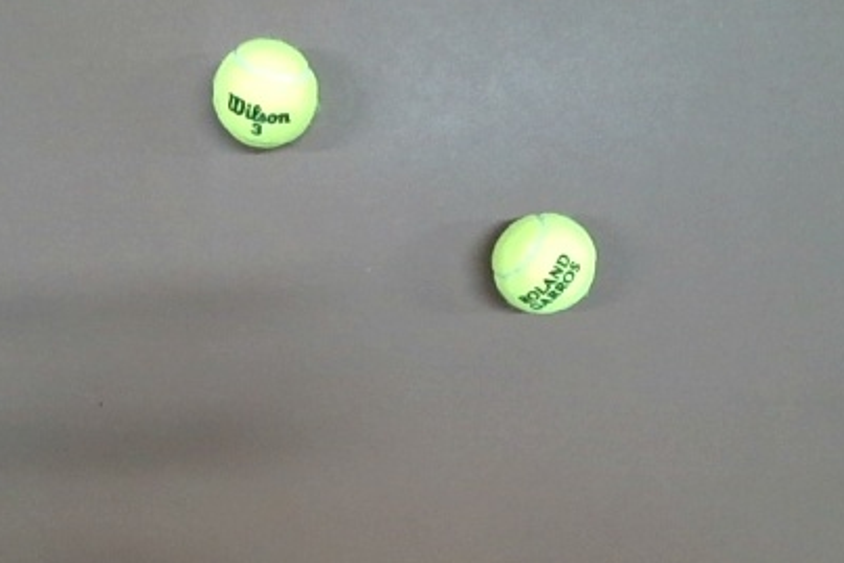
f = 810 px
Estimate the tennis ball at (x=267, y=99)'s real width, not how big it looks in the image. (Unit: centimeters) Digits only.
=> 6.5
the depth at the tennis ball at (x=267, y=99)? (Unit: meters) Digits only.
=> 0.505
